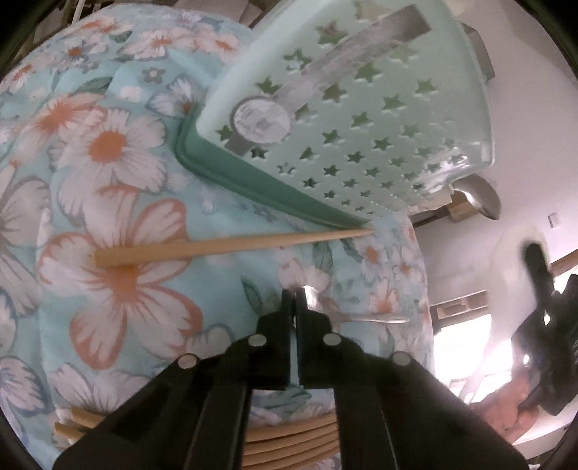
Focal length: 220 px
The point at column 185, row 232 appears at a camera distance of 9.1cm.
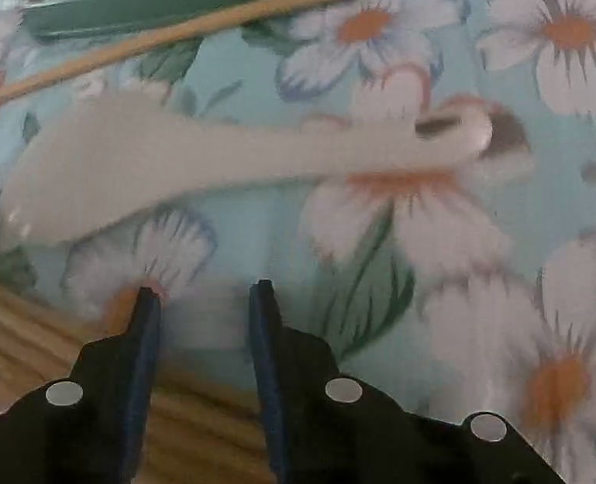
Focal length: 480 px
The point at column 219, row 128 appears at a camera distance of 12.6cm.
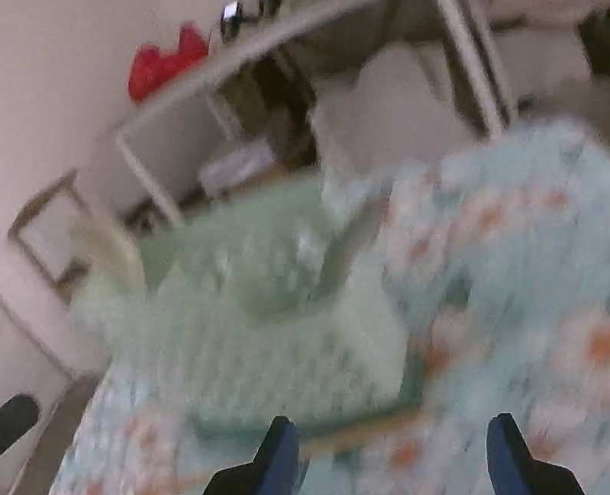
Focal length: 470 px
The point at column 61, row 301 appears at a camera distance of 163.1cm.
